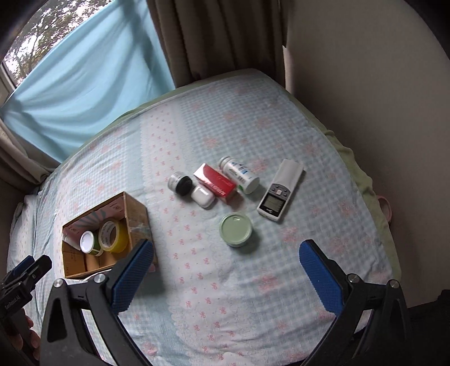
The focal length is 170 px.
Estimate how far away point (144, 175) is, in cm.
50.0
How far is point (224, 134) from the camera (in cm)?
50.5
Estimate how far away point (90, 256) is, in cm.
39.0
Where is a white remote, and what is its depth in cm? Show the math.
Position in the image: (272, 205)
Opposite edges: (270, 183), (292, 195)
Span in the image = √((292 − 270)² + (195 − 183)²) = 25 px
True span ≈ 5.8 cm
Distance from the camera = focal length × true span / span in the image = 170 × 5.8 / 25 = 39.4 cm
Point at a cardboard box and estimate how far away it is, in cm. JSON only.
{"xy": [130, 209], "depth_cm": 34.9}
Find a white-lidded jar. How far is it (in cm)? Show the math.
Position in the image: (230, 167)
Opposite edges: (221, 157), (255, 188)
Span in the image = √((255 − 221)² + (188 − 157)²) = 46 px
True span ≈ 11.6 cm
Distance from the camera = focal length × true span / span in the image = 170 × 11.6 / 46 = 42.9 cm
